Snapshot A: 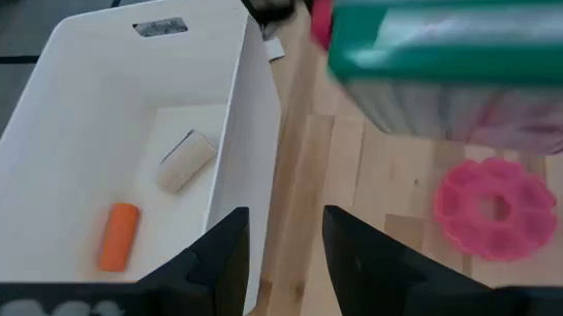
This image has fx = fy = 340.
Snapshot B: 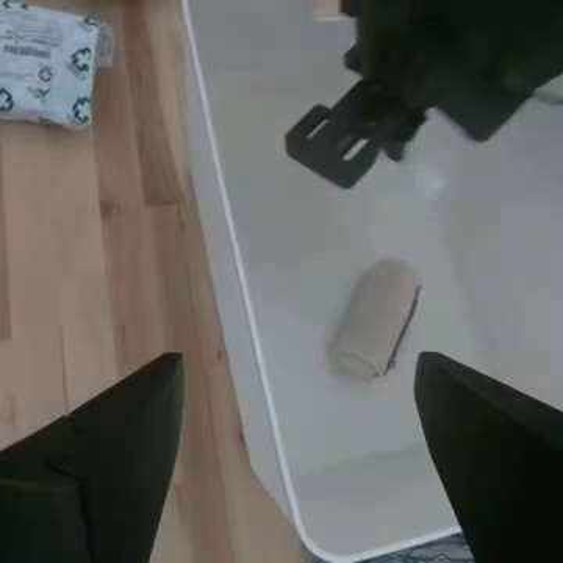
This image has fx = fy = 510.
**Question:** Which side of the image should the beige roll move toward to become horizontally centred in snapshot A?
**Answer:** right

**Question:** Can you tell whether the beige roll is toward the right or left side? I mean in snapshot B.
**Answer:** right

